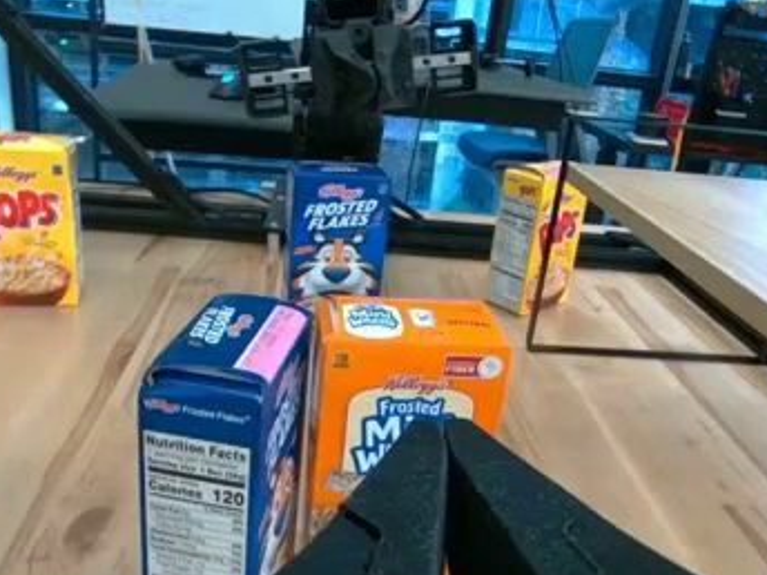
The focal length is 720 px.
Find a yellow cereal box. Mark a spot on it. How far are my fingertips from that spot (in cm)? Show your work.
Where the fingertips would meet: pixel (449, 449), depth: about 10.9 cm
Yellow cereal box: pixel (16, 166), depth: about 50.0 cm
Forward = object depth - fingertip depth = 50.0 - 10.9 = 39.1 cm
Right of the fingertips: about -26.4 cm
Down from the fingertips: about -13.0 cm
Straight-line distance = sqrt(forward^2 + right^2 + down^2) = sqrt(39.1^2 + (-26.4)^2 + (-13.0)^2) = 48.9 cm
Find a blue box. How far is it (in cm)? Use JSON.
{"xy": [224, 382], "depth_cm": 22.8}
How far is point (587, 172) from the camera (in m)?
0.484
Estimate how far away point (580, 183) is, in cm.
48.5
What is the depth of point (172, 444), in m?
0.236
